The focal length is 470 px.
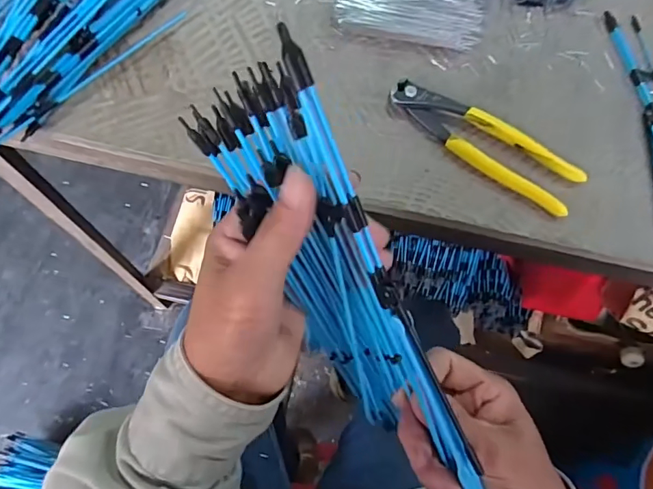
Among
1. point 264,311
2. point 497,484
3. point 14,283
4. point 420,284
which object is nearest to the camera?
point 264,311

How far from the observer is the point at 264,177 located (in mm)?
219

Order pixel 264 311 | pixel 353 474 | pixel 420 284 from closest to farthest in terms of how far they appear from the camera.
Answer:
pixel 264 311
pixel 353 474
pixel 420 284

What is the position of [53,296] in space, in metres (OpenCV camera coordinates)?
(-0.616, 0.119, 1.054)

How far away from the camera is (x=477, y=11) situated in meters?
0.423

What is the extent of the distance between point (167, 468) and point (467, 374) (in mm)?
173

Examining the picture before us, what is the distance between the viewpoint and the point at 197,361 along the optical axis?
215 mm

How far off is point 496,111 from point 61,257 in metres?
1.057

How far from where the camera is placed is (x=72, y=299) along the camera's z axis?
1.064 meters

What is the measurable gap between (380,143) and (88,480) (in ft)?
0.982

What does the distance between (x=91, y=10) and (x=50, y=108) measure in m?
0.086

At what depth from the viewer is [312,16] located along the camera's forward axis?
1.399 ft

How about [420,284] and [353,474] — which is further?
[420,284]

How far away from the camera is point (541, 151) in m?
0.381

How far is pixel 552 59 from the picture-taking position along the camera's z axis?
0.432m

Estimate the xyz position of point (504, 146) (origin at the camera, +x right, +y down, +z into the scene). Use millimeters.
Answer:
(146, -80, 393)

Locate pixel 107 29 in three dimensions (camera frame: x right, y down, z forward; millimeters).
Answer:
(-179, -176, 386)

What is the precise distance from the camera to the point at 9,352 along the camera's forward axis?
1.013 meters

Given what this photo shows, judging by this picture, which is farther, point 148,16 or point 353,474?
point 353,474

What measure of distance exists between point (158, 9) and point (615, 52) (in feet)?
1.345

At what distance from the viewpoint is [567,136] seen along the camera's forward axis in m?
0.410

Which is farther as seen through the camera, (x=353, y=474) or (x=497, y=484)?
(x=353, y=474)

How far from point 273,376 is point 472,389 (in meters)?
0.125
